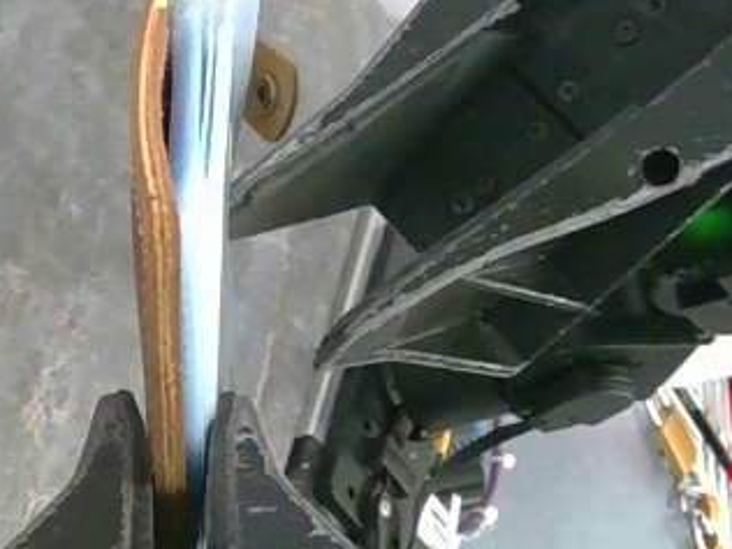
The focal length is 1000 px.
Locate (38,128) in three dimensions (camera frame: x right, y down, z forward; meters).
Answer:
(-0.125, -0.056, 0.368)

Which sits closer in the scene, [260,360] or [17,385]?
[17,385]

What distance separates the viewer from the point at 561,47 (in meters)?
0.247

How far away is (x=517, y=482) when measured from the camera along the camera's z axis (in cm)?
63.0

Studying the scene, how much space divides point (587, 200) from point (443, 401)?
295mm

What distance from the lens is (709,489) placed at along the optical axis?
950mm

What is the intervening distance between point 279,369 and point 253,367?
0.019 m

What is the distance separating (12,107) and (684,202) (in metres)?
0.240

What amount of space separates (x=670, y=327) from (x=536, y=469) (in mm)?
256

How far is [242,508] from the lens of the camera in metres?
0.097

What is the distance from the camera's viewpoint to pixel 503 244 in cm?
21.0

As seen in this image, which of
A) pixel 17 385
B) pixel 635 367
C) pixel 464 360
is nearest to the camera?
pixel 464 360

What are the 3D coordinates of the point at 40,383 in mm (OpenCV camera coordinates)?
(-112, 37, 331)

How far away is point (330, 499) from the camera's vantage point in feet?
1.471

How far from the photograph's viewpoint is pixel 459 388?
49.3 cm

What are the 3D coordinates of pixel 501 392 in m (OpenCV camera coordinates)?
(0.060, 0.055, 0.481)

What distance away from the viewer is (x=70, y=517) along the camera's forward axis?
9.3 centimetres

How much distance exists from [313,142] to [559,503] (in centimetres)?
51.3

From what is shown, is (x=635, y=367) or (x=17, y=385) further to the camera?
(x=635, y=367)

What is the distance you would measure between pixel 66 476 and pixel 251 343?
0.429 ft

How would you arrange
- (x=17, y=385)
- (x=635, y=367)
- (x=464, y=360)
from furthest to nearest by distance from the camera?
(x=635, y=367)
(x=17, y=385)
(x=464, y=360)

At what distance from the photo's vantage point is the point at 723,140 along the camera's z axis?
21.8 cm

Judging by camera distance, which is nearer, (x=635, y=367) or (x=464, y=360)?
(x=464, y=360)
